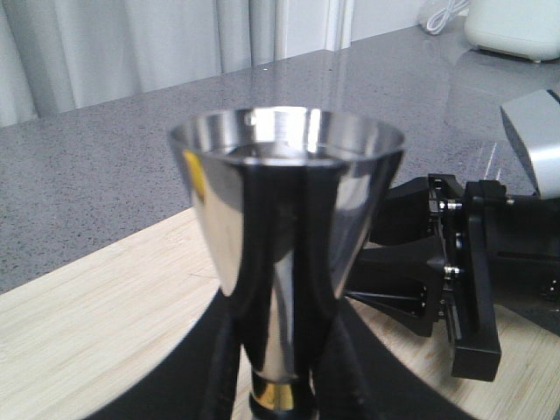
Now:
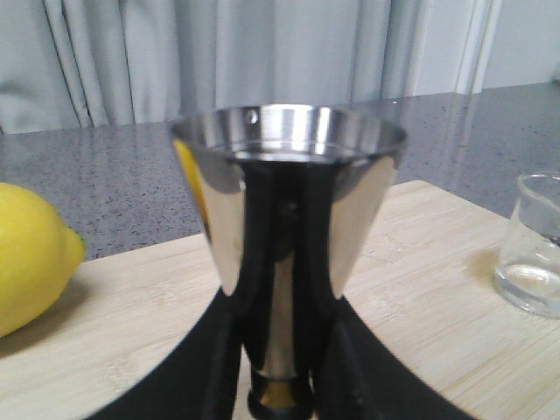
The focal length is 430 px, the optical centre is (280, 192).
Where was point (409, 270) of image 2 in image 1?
hidden
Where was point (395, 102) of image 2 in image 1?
[267, 68]
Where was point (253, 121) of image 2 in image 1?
moved
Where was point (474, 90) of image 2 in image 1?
[343, 45]
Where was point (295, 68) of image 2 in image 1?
[156, 46]
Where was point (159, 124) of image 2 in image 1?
[13, 128]
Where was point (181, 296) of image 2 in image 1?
[15, 350]
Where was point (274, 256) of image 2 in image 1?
moved
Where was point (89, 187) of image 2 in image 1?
out of view
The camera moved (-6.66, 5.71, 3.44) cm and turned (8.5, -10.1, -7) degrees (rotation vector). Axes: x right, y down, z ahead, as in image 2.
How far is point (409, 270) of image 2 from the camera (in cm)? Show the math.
Same point in image 1: hidden, so can't triangulate
Depth by eye ≈ 24.8 cm
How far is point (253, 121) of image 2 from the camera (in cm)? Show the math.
Same point in image 1: it moved, so can't triangulate
Depth by eye ≈ 10.6 cm
